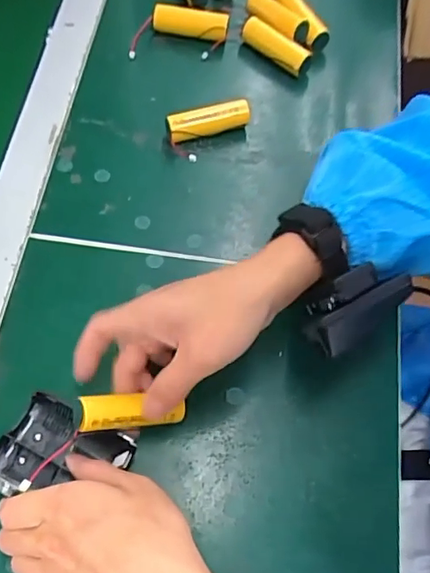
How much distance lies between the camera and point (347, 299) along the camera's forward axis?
320 mm

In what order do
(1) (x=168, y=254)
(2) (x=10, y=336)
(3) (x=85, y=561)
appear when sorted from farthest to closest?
(1) (x=168, y=254)
(2) (x=10, y=336)
(3) (x=85, y=561)

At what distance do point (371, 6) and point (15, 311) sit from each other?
534mm

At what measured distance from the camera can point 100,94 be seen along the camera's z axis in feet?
1.67

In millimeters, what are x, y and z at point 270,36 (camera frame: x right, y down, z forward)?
(48, -225, 540)

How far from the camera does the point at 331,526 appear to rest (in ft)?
1.05

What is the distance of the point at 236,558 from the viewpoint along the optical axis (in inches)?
12.20

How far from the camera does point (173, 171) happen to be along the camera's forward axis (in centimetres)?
47.5

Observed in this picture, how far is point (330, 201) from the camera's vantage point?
345mm

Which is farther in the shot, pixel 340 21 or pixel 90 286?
pixel 340 21

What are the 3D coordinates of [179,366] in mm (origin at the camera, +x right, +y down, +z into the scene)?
(-21, 49, 298)

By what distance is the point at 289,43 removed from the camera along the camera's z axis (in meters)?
0.53

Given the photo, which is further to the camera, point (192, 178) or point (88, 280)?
point (192, 178)

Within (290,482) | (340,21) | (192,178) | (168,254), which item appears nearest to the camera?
(290,482)

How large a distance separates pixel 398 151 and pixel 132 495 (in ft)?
0.89

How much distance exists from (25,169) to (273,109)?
230mm

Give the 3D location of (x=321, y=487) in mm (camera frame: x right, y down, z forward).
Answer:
(71, 136, 333)

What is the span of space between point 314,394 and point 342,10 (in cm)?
45.7

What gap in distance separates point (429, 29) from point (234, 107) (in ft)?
0.84

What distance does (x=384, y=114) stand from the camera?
1.689ft

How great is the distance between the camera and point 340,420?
35.9 centimetres

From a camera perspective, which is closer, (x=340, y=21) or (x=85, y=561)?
(x=85, y=561)

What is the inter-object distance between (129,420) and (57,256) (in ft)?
0.55
